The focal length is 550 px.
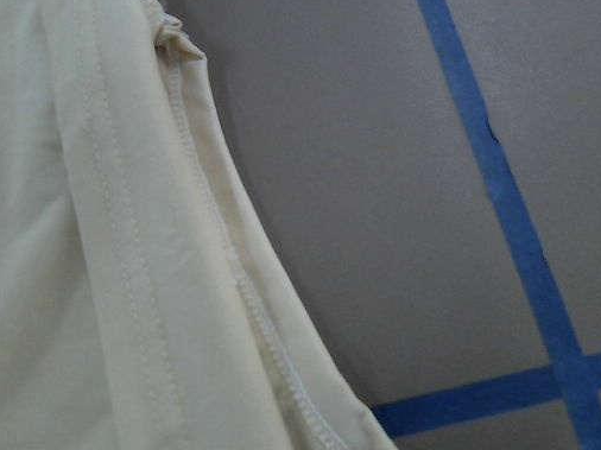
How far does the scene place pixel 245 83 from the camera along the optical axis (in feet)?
0.67

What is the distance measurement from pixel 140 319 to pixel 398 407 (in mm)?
82

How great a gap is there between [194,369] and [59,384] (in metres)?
0.05

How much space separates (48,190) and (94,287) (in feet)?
0.16

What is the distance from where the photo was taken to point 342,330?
6.89 inches

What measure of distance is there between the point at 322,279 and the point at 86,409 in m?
0.09

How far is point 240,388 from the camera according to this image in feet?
0.51

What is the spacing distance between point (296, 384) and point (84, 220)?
86 mm

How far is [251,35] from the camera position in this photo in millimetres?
210

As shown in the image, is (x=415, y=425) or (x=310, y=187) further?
(x=310, y=187)

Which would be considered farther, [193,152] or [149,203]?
[193,152]

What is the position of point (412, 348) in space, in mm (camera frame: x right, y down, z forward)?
(35, 38, 171)

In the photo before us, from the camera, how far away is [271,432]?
0.15 m

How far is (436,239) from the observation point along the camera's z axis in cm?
17.9

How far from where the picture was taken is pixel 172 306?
16.7 cm

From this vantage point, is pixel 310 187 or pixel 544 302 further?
pixel 310 187

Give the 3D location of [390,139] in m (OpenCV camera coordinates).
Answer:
(0.031, -0.030, 0.190)

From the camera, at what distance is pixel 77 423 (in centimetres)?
17.9

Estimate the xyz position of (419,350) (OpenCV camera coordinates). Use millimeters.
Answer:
(37, 39, 170)

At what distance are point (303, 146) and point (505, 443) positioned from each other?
0.11m

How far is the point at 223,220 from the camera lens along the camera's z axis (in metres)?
0.19
